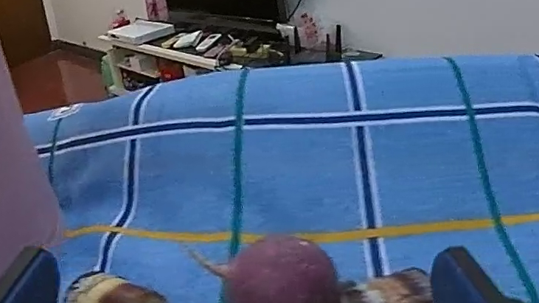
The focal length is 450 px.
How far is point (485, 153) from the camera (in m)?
0.261
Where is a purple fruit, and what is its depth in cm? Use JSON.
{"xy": [282, 293], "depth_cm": 16.8}
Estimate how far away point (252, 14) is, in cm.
179.8
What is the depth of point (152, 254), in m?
0.247
